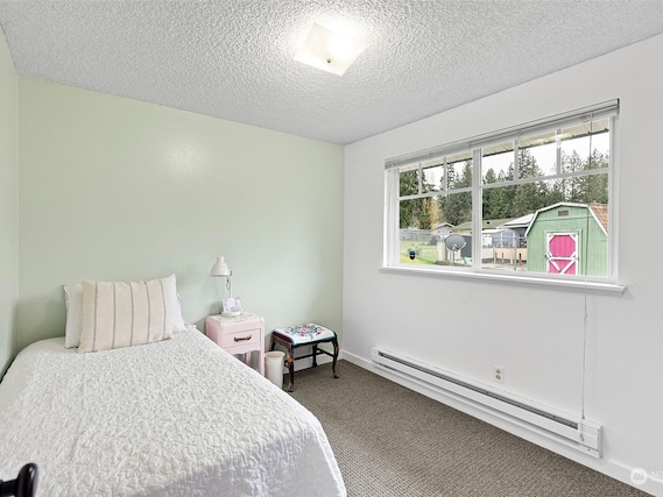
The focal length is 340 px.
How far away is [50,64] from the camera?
2.20 m

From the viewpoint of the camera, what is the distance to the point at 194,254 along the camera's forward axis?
9.77ft

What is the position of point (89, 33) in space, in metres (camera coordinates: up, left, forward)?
(1.15, 1.29, 1.87)

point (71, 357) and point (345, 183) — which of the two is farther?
point (345, 183)

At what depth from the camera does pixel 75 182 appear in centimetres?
251

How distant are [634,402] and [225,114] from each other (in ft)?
11.4

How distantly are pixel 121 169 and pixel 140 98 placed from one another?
0.57 m

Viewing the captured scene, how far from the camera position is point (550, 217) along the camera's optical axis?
2.28 metres

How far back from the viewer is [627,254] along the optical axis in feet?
6.09

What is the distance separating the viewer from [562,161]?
2221mm

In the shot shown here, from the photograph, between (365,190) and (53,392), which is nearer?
(53,392)

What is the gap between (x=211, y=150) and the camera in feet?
10.0

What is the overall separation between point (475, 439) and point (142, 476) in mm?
2041

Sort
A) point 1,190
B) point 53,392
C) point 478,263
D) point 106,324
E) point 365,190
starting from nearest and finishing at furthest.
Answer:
point 53,392, point 1,190, point 106,324, point 478,263, point 365,190

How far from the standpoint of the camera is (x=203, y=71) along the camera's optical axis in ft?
7.33

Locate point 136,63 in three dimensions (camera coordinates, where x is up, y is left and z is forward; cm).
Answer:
(115, 121, 217)

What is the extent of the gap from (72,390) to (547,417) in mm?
2661

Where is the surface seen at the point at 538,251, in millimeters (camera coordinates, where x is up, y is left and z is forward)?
(-24, -1466, 2349)

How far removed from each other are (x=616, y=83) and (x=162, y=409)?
2895mm

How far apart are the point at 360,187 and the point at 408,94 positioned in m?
1.27

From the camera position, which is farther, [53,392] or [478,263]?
[478,263]

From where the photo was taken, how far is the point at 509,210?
8.25ft

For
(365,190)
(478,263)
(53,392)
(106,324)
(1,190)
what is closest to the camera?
(53,392)
